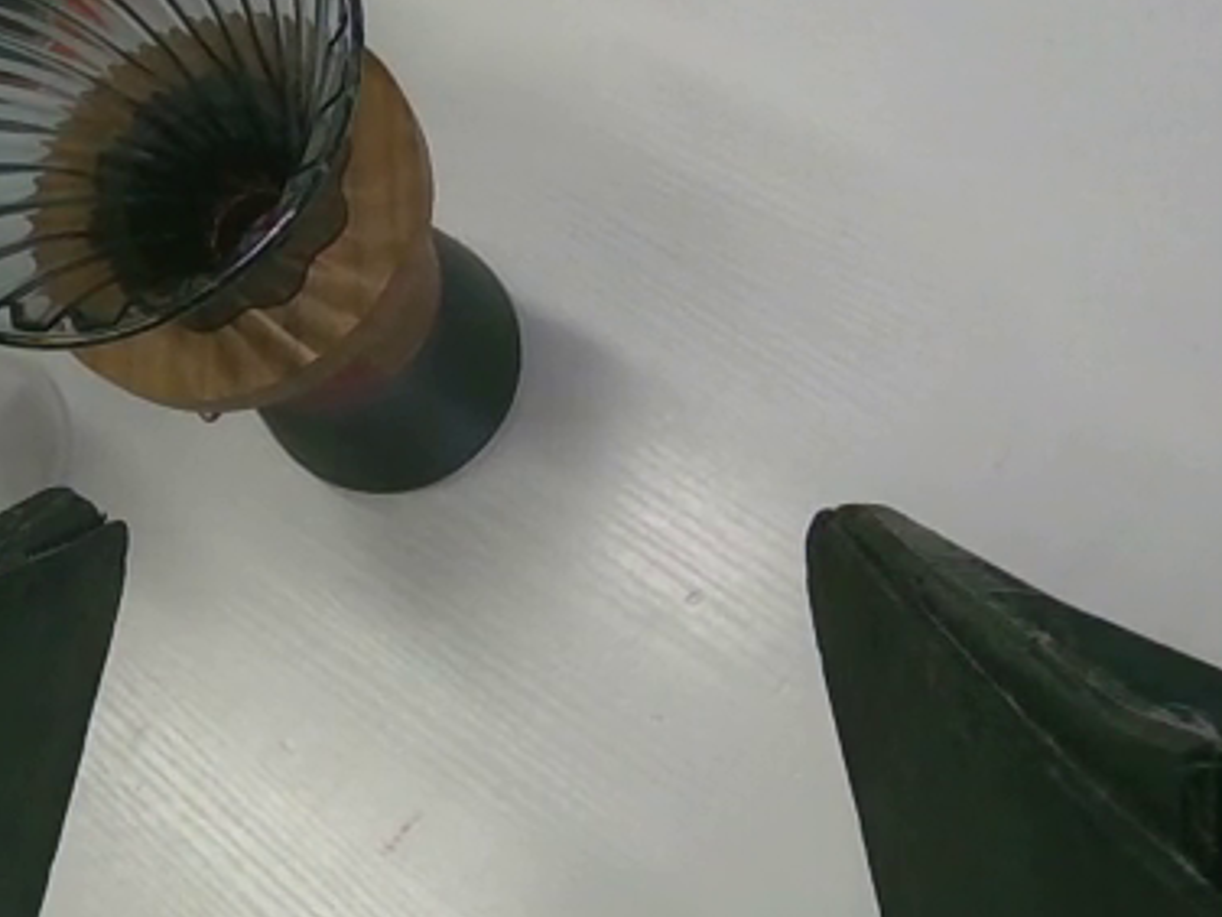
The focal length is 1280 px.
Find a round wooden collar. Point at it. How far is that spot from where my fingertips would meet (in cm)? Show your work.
Where the fingertips would meet: at (461, 520), depth ≈ 14.9 cm
Round wooden collar: at (365, 304), depth ≈ 28.5 cm
Forward = object depth - fingertip depth = 28.5 - 14.9 = 13.6 cm
Right of the fingertips ≈ -2.4 cm
Down from the fingertips ≈ -3.1 cm
Total distance = √(forward² + right² + down²) = √(13.6² + (-2.4)² + (-3.1)²) = 14.2 cm
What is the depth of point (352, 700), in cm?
40.3
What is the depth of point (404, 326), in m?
0.32
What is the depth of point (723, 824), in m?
0.37
